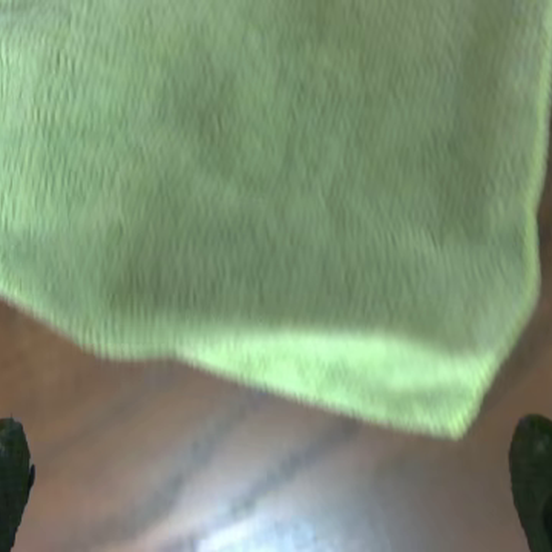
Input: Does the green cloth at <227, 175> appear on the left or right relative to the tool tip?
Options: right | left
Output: left
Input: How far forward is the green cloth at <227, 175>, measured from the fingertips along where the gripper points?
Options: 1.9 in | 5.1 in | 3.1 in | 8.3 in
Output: 3.1 in
